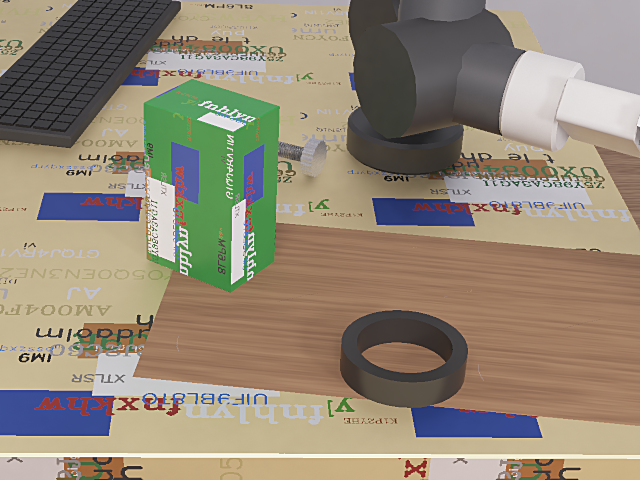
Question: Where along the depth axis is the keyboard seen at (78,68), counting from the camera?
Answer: 149 cm

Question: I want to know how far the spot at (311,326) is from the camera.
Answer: 108 cm

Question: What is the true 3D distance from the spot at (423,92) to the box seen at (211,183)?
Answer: 20 cm

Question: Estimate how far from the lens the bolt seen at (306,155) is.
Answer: 130 cm

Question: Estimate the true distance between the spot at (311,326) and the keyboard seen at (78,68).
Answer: 56 cm

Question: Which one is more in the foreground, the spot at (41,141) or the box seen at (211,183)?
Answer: the box seen at (211,183)

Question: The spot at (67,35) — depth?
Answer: 158 cm

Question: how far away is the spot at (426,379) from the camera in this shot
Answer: 98 cm

